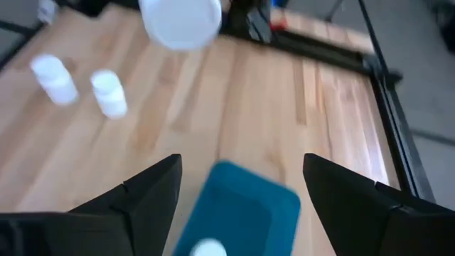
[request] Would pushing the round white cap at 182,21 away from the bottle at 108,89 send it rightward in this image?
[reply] Yes.
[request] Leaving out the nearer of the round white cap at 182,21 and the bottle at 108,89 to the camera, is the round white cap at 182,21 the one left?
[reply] No.
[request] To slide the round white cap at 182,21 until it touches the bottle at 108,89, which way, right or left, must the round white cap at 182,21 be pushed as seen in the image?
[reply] Left.
